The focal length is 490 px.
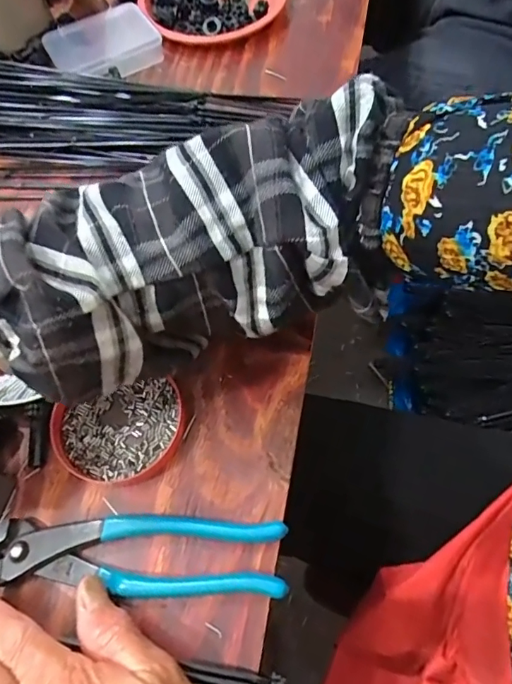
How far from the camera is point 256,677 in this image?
25.7 cm

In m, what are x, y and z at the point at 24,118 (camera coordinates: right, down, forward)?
(-0.207, -0.200, 0.423)

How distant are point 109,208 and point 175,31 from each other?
0.35m

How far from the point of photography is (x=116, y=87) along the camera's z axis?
1.375 feet

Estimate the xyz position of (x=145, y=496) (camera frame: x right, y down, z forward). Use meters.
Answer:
(-0.066, 0.092, 0.298)

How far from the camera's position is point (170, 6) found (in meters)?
0.48

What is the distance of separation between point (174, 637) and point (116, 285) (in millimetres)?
190

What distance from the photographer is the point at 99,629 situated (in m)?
0.24

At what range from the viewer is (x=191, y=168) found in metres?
0.22

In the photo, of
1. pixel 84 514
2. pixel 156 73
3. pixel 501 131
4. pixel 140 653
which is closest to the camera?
pixel 501 131

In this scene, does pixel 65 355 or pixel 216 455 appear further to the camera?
pixel 216 455

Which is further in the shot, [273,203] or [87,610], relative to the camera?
[87,610]

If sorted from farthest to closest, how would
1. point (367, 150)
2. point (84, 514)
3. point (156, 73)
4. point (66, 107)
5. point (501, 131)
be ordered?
1. point (156, 73)
2. point (66, 107)
3. point (84, 514)
4. point (367, 150)
5. point (501, 131)

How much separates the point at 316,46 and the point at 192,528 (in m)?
0.47

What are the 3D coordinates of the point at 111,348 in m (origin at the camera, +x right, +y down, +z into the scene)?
(-0.065, 0.002, 0.220)

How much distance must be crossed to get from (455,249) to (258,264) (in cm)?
8.9

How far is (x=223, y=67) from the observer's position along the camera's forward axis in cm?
46.4

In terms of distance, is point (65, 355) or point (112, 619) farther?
point (112, 619)

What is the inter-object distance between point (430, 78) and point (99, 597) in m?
0.75

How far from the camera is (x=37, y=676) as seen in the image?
0.23 meters

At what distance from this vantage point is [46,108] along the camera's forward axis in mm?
422

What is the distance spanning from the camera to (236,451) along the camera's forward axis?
1.003ft

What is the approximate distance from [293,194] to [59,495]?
22.8 centimetres
